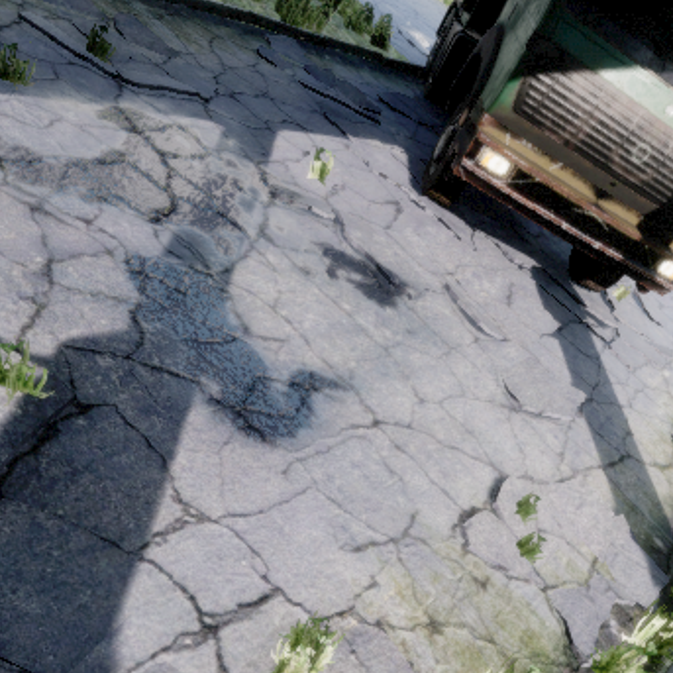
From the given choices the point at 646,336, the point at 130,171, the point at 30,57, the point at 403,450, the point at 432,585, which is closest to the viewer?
the point at 432,585

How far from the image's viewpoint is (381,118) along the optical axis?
9798 millimetres

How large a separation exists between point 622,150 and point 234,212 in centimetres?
369

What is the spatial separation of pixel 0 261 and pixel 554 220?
4878 mm

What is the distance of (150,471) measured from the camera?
3.34 meters

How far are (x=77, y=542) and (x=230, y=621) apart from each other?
0.76 metres

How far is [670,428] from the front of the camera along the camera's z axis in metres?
6.50

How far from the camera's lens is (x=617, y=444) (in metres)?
5.71

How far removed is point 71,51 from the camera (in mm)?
6499

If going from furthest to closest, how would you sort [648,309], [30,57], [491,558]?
[648,309]
[30,57]
[491,558]

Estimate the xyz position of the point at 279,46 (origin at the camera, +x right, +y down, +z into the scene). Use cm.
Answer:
(-70, -397, 987)

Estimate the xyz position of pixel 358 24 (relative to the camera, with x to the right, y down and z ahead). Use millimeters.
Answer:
(523, -5651, 12885)

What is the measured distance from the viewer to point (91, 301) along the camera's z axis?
164 inches

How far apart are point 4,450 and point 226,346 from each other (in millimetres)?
1631

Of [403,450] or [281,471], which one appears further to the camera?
[403,450]

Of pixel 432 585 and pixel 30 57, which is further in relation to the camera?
pixel 30 57

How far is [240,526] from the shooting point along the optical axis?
129 inches

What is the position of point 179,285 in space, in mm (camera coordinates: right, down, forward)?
(-1053, -308, 4665)

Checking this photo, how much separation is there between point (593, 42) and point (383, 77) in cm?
620

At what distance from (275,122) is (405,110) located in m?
3.56

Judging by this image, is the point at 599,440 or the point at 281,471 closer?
the point at 281,471

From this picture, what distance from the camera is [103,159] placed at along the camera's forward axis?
5.48 meters

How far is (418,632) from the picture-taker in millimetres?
3183
